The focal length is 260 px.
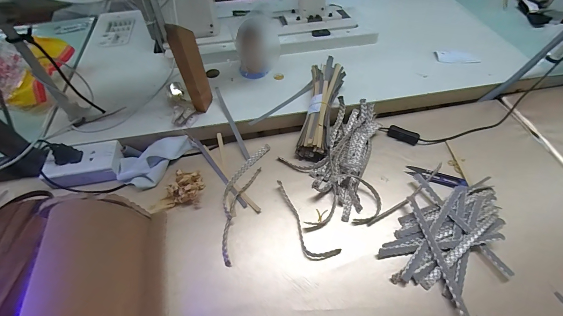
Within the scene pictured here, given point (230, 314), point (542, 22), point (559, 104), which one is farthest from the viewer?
point (542, 22)

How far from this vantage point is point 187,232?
444mm

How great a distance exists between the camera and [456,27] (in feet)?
2.465

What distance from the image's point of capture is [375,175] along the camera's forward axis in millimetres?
498

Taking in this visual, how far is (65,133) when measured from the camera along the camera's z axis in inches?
20.70

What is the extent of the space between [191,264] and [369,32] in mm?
696

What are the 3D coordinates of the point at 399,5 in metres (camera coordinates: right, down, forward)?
(0.359, -0.465, 0.806)

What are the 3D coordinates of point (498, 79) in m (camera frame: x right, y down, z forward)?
(0.491, -0.179, 0.599)

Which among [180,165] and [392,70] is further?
[392,70]

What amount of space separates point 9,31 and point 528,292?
85.6 cm

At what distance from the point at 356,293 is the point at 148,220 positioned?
345mm

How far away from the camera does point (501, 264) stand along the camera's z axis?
39.0 centimetres

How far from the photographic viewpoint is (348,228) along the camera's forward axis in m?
0.444

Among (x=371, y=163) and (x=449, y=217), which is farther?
(x=371, y=163)

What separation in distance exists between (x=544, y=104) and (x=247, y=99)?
65.9 centimetres

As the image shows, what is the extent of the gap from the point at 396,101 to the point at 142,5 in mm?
628

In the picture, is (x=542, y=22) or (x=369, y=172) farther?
(x=542, y=22)

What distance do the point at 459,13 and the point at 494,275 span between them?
29.73 inches

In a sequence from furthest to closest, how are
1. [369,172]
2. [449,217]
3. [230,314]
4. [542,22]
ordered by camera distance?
[542,22], [369,172], [449,217], [230,314]

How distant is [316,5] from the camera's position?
718 mm

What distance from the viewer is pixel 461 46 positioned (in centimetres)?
69.8

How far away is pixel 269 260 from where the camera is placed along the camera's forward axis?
0.415m

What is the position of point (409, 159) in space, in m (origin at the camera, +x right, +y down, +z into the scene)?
(0.253, 0.003, 0.521)
